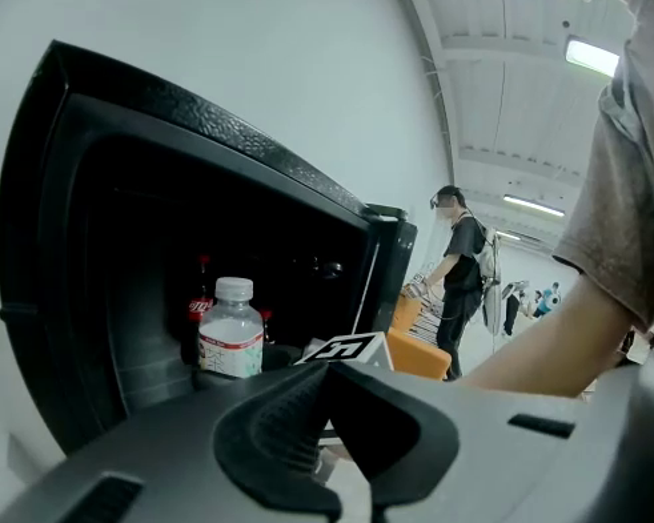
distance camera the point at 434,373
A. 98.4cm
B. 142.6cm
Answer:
A
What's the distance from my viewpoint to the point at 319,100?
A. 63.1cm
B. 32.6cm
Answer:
A
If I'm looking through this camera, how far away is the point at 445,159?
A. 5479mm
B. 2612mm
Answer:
B
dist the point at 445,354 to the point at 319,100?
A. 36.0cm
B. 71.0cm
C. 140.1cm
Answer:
C
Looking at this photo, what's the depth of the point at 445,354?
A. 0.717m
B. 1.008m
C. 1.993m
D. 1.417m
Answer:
B
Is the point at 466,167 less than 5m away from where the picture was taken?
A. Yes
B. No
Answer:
A
